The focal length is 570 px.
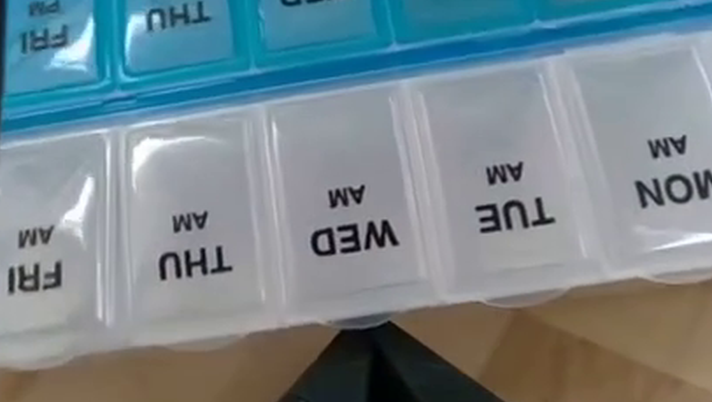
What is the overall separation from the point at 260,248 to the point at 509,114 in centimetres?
5.5

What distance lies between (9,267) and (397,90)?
0.284ft

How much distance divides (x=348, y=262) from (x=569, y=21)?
0.216 feet

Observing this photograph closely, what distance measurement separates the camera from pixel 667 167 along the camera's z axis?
112 mm

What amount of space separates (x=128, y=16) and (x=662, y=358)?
0.142 metres

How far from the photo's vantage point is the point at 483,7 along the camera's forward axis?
120 mm

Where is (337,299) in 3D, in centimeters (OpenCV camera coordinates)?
(-0.4, 1.9, 10.7)

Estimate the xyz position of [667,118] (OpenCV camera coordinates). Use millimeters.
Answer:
(60, -16, 114)

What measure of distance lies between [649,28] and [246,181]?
0.280 ft

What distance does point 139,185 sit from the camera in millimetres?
115

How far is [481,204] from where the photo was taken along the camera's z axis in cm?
11.1

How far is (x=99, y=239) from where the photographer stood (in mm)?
112

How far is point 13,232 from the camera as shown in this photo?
0.113 metres

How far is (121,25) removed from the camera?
0.125 meters

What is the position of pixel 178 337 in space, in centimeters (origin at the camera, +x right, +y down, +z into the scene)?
(-3.4, 2.6, 10.5)

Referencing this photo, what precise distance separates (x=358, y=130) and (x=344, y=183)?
0.037 ft

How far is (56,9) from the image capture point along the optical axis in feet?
0.415

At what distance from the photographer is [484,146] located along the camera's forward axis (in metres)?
0.114
